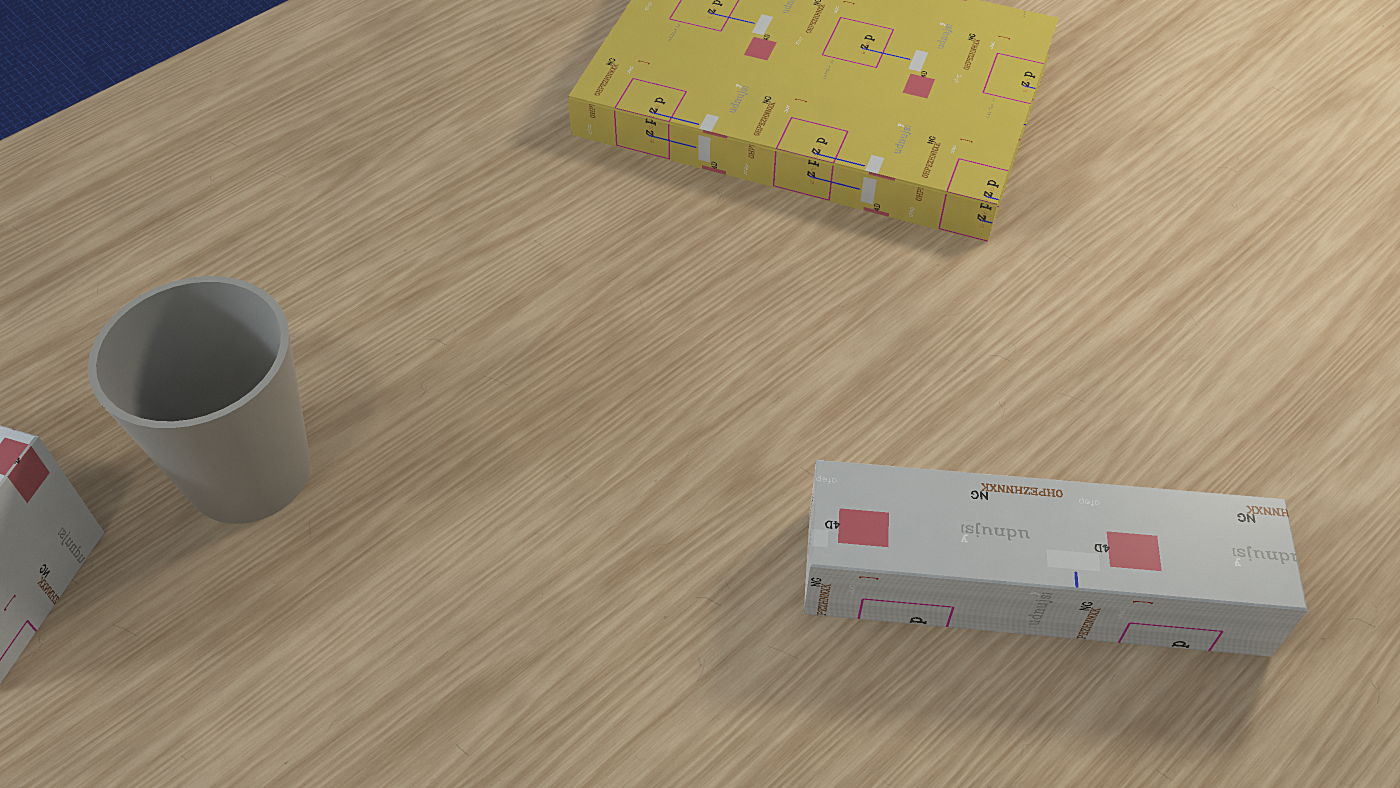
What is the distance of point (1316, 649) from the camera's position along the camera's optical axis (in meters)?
0.507

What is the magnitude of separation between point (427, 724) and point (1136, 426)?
1.047ft

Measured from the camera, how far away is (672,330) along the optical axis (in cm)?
60.2

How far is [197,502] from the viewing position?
0.528 meters

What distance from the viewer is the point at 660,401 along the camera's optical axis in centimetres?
57.8

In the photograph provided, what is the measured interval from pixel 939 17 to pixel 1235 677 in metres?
0.374

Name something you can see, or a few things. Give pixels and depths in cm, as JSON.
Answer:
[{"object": "cup", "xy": [204, 372], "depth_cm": 53.9}, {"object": "book", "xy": [827, 98], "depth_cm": 66.1}]

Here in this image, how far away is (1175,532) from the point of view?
49.3 cm

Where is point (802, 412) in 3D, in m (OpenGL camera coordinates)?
(0.045, -0.008, -0.574)

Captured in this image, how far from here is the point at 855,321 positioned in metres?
0.606

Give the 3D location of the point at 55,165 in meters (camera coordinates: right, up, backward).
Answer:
(-0.325, 0.115, -0.667)

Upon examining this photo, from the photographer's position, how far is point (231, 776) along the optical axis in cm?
47.6

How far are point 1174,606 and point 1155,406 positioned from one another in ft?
0.401

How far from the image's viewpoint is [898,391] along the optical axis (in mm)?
581

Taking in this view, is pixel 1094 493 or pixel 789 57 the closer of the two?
pixel 1094 493

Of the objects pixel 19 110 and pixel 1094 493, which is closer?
pixel 1094 493

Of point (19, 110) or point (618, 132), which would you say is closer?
point (618, 132)

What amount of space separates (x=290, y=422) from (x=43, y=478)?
9.0cm
